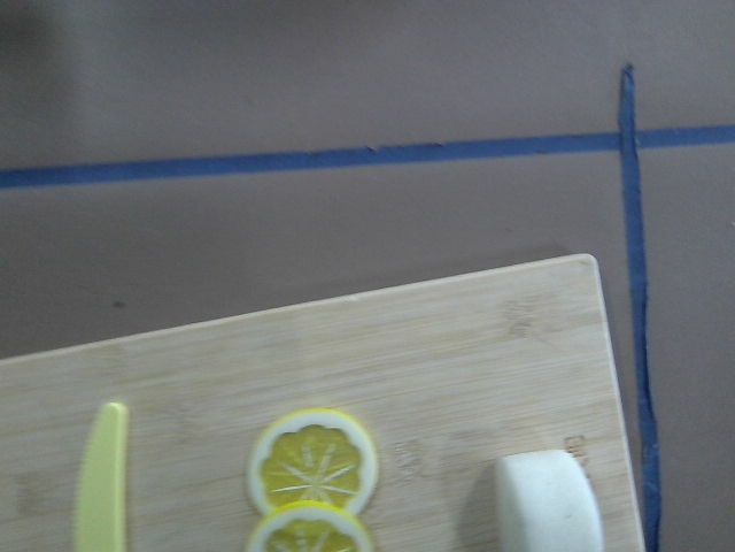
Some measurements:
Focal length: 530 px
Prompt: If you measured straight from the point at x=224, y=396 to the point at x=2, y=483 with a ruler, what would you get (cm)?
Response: 10.6

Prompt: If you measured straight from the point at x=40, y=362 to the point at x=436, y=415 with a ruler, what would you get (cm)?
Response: 18.6

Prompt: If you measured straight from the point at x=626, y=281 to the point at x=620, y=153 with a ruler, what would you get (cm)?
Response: 6.7

